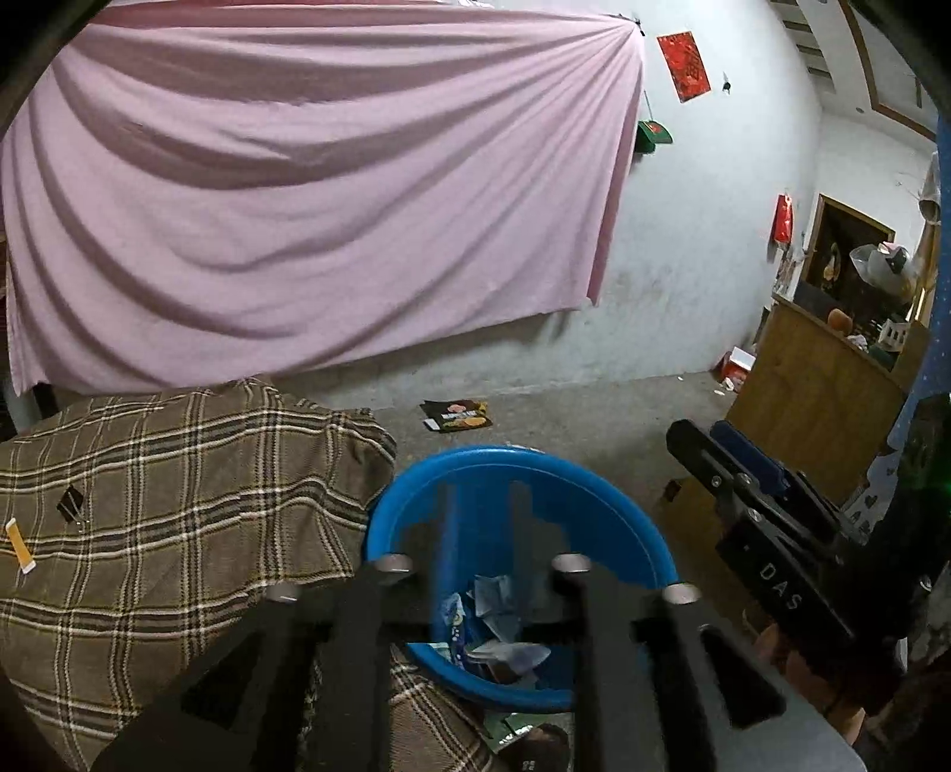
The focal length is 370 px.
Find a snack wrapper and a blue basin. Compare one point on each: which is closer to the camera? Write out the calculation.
Snack wrapper: at (456, 414), depth ~ 121.2 cm
Blue basin: at (595, 493), depth ~ 36.6 cm
Depths: 36.6 < 121.2
Closer to the camera: blue basin
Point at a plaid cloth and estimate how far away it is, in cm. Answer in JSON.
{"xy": [179, 487], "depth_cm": 18.0}
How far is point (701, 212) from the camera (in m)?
1.346
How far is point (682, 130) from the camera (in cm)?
103.0
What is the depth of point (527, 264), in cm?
101.3
